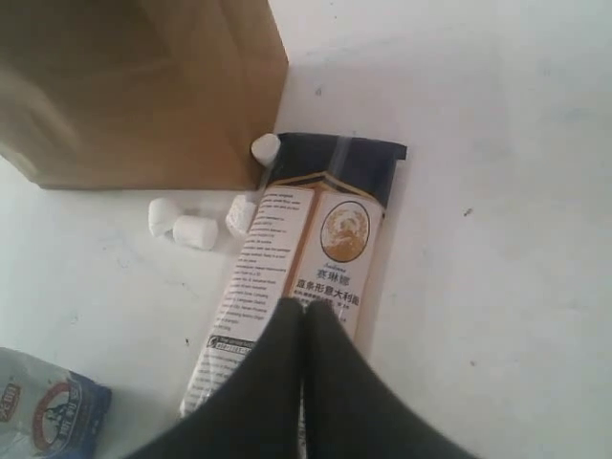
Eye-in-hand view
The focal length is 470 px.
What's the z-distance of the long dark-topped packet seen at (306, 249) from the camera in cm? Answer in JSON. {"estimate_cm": 29.9}
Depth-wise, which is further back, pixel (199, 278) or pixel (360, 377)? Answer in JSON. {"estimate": "pixel (199, 278)"}
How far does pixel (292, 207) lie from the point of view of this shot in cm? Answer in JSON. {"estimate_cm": 32.0}
